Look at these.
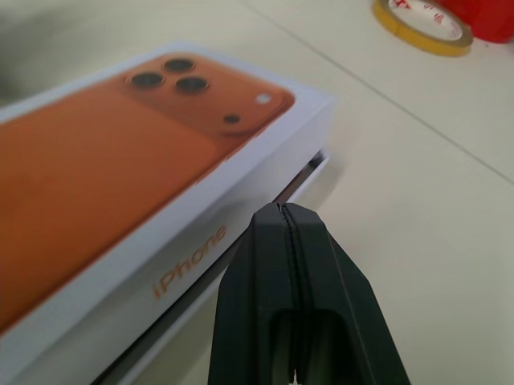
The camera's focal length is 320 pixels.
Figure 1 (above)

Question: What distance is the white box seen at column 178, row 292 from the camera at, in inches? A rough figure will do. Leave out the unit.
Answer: 4

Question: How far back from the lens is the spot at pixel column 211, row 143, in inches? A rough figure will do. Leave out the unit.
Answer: 4

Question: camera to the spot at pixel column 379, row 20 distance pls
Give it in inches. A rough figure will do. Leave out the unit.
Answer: 13

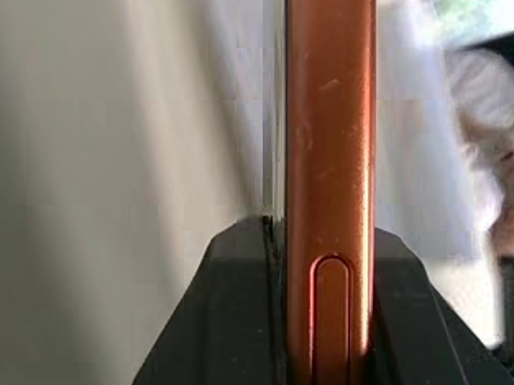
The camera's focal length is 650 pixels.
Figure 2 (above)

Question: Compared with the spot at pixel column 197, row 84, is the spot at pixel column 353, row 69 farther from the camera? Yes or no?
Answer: No.

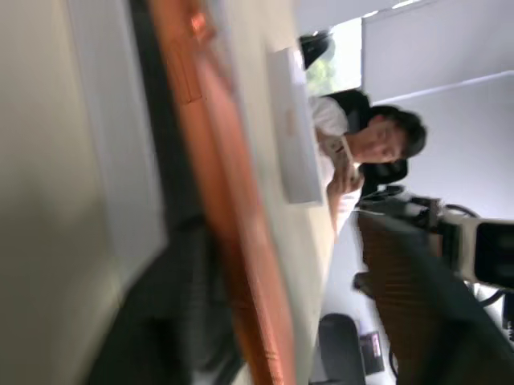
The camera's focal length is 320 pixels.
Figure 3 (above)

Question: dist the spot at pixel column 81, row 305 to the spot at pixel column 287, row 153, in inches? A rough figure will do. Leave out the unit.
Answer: 11

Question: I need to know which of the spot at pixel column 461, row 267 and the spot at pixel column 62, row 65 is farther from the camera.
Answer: spot at pixel column 461, row 267

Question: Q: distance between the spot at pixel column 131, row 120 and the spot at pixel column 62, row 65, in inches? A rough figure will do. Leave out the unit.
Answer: 1

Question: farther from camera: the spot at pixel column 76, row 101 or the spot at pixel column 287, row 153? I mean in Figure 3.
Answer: spot at pixel column 287, row 153

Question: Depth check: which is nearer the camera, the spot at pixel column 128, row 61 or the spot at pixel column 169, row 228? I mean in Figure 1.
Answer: spot at pixel column 169, row 228

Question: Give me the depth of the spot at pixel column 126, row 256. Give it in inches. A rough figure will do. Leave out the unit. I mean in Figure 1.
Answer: 3

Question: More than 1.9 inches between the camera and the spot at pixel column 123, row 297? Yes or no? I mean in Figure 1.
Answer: Yes.

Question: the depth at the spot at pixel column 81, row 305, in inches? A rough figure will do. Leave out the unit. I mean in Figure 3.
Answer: 3

